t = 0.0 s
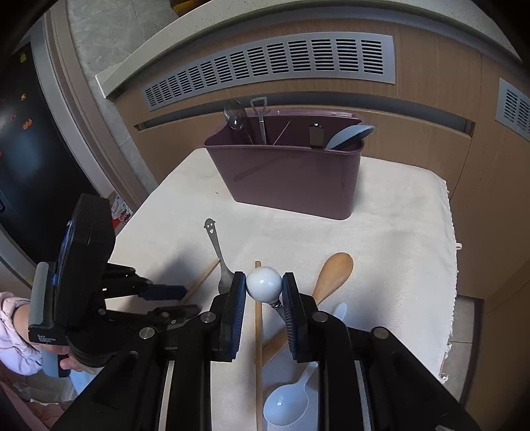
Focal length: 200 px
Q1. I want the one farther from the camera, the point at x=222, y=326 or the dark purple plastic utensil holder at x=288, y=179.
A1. dark purple plastic utensil holder at x=288, y=179

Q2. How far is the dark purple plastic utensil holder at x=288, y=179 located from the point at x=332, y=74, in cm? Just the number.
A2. 19.1

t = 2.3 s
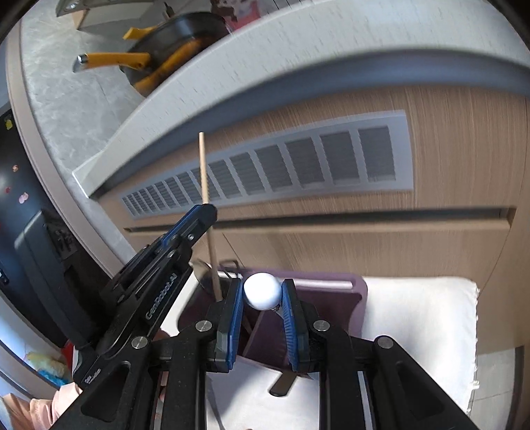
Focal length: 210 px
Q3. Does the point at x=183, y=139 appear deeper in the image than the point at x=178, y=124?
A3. Yes

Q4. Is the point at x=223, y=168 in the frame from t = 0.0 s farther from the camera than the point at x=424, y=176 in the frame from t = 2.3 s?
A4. Yes

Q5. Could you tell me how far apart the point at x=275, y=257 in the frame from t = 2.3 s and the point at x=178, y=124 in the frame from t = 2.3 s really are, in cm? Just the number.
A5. 24.0

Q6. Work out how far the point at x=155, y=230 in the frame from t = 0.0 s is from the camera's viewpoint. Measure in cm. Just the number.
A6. 31.9

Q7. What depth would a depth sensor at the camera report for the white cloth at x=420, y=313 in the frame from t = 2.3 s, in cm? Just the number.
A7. 19.0

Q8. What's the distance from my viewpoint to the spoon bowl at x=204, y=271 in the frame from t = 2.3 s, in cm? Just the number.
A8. 22.9

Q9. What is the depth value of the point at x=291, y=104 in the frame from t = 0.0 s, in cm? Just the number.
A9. 31.0

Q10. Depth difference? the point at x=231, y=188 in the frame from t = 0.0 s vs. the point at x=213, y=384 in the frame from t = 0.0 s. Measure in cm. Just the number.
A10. 13.4

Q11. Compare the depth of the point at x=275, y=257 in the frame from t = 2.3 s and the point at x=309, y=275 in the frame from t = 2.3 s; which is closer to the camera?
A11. point at x=309, y=275 in the frame from t = 2.3 s

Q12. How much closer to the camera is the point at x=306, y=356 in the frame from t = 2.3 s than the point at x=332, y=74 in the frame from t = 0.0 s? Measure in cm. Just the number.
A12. 17.4

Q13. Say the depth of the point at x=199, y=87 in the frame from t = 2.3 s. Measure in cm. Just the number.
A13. 17.6

